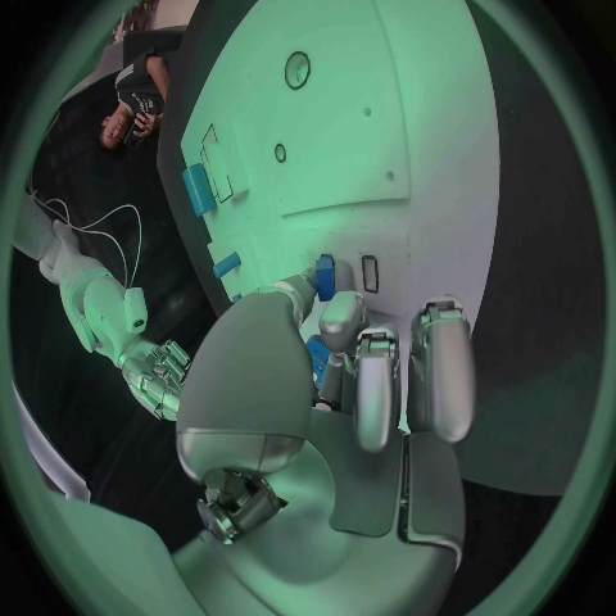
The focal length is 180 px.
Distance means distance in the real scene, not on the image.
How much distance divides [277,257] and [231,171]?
89 millimetres

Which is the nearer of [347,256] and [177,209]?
[347,256]

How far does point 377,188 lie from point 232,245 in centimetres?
19.7

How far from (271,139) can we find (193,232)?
36.9 cm

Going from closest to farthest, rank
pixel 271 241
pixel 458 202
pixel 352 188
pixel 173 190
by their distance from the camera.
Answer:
pixel 458 202
pixel 352 188
pixel 271 241
pixel 173 190

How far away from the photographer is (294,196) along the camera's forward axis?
0.411 ft

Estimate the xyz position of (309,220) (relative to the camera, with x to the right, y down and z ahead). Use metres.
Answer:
(-0.001, -0.058, 0.136)

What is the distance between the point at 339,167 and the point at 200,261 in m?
0.459

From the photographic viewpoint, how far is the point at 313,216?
0.132 metres

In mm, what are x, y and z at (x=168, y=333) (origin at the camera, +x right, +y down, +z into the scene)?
(-941, 130, 928)

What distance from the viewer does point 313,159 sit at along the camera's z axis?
0.329ft

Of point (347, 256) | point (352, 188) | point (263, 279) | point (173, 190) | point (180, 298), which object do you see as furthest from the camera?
point (180, 298)

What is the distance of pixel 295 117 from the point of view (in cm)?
9.0

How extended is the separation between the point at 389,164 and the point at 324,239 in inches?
2.54

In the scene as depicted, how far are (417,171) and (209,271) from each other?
457 mm

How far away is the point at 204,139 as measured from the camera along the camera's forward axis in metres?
0.135

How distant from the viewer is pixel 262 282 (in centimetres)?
22.8

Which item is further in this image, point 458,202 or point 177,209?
point 177,209

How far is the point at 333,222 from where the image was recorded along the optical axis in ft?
0.408

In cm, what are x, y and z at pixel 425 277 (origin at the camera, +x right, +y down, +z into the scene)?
(7.5, -1.6, 9.9)

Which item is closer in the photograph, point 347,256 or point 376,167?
point 376,167

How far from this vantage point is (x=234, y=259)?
217mm

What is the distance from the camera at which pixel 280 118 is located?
3.80 inches
